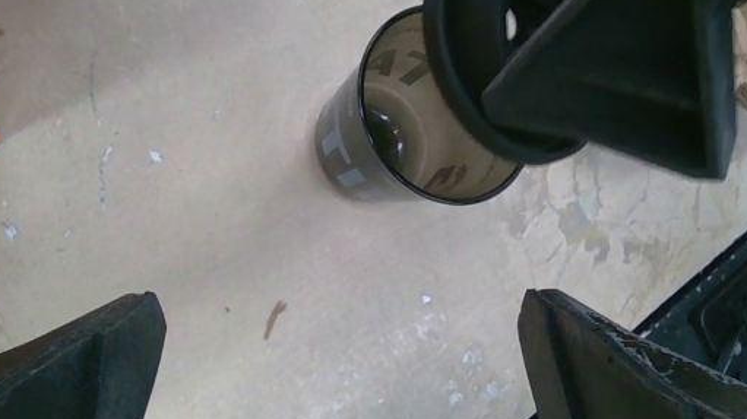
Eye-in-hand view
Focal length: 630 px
Input: gripper to the black cup at (391, 98): go left or go right?
Output: right
Input: In gripper-forward terms, how far away is the black cup at (391, 98) from the tips?
Output: about 7.7 in
